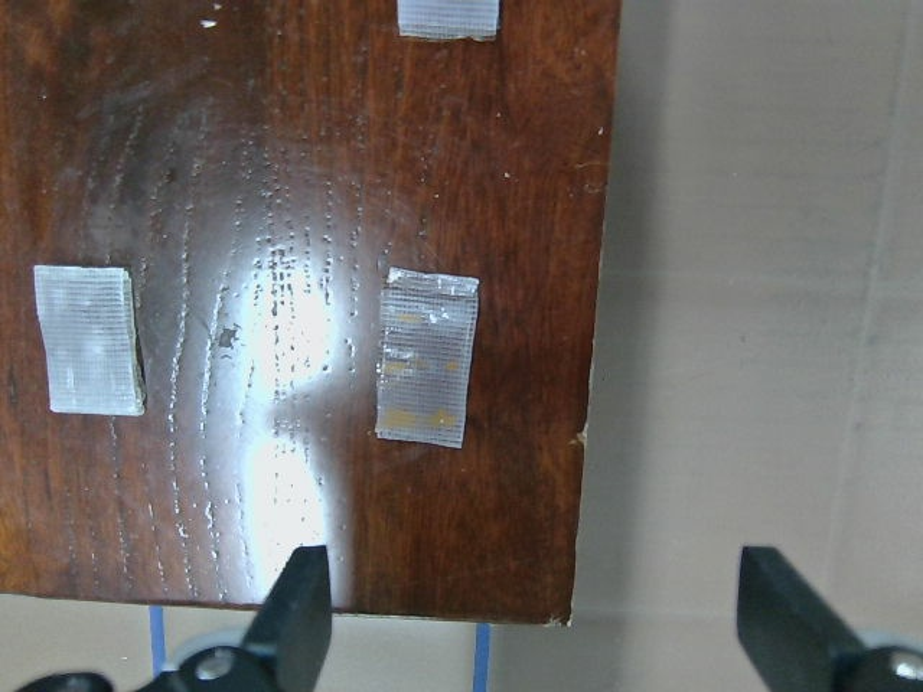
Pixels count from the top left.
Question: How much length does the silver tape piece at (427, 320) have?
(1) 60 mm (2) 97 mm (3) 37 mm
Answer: (1) 60 mm

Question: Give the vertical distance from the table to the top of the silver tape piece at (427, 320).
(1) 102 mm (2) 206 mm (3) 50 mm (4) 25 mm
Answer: (2) 206 mm

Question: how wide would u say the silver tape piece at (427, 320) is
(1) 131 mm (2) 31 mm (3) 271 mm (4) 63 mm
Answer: (2) 31 mm

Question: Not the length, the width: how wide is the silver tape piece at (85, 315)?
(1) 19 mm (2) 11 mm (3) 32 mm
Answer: (3) 32 mm

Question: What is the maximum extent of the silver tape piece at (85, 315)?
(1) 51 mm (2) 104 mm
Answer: (1) 51 mm

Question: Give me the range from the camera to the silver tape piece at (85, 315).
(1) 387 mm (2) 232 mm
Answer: (2) 232 mm

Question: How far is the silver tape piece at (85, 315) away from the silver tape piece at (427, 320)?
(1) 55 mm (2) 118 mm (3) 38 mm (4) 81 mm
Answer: (2) 118 mm

